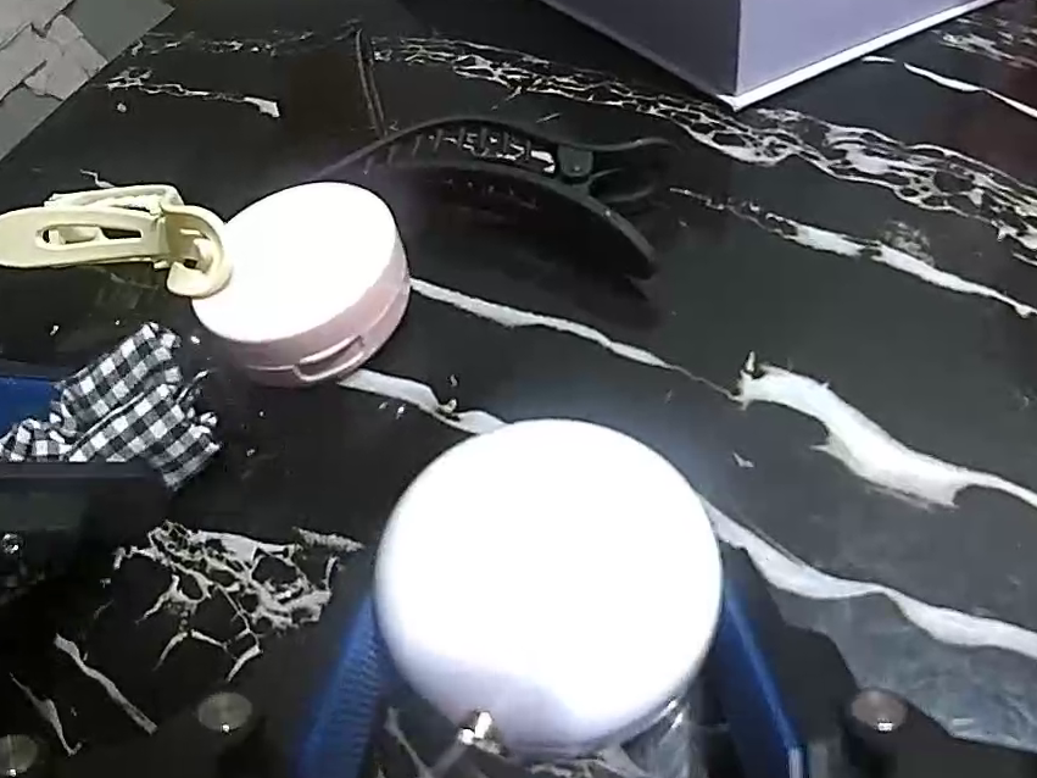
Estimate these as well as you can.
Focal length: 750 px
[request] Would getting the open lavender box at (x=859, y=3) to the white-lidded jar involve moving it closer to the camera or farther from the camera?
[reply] Closer
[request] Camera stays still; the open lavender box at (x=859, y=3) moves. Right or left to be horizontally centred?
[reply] Left
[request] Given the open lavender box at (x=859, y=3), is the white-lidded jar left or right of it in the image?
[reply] Left
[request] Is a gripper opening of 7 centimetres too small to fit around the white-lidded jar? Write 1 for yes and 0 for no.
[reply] 0
